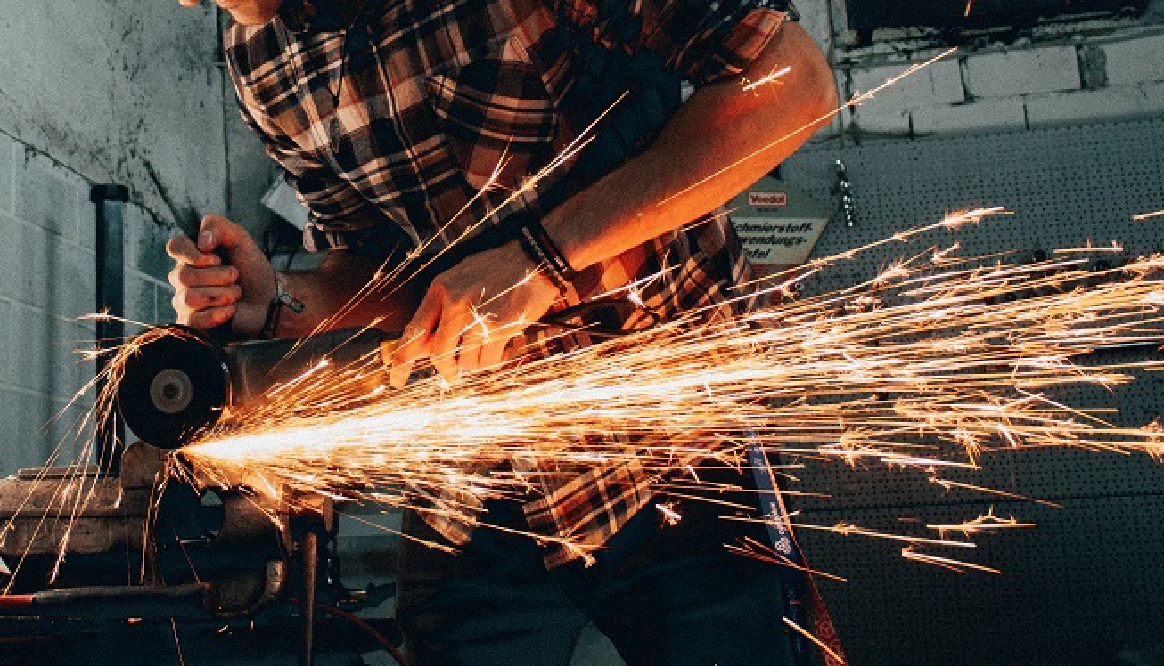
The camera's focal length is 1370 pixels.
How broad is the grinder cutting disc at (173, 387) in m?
0.11m.

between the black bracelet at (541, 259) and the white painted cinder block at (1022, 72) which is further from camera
The white painted cinder block.

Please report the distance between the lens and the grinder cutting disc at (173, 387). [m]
1.30m.

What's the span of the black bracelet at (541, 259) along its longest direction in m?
0.08m.

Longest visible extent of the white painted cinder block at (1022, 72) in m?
0.20m.

